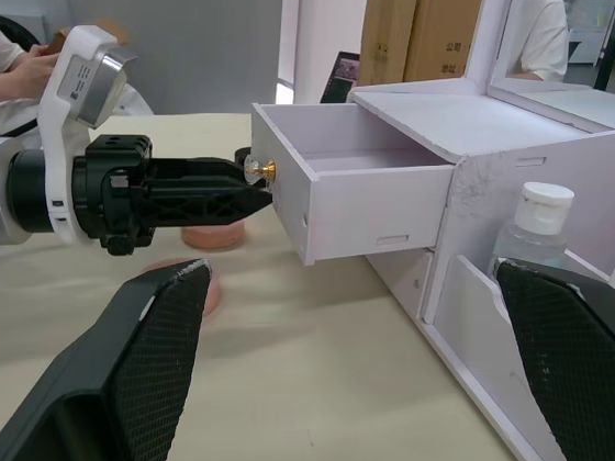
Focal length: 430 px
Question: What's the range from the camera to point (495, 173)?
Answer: 23.1 cm

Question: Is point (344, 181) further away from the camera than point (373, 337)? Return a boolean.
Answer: false

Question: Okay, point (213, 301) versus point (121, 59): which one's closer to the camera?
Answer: point (121, 59)

